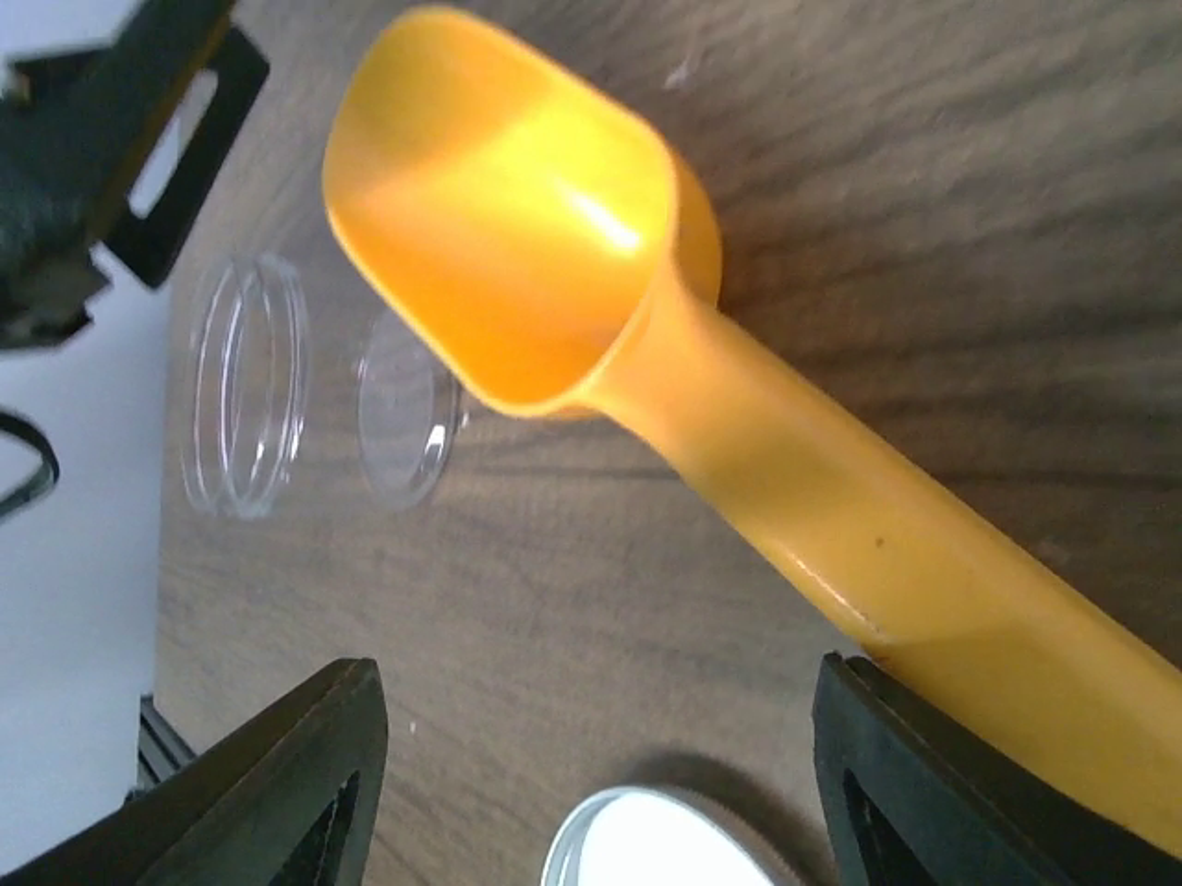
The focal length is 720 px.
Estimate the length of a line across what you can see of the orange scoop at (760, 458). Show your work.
True size: about 20.3 cm
Opposite edges: (364, 62), (1129, 827)
Apparent size = sqrt((1129 - 364)^2 + (827 - 62)^2) = 1082 px
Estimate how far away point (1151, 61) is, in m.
0.10
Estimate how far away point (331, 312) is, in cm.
31.7
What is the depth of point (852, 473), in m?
0.10
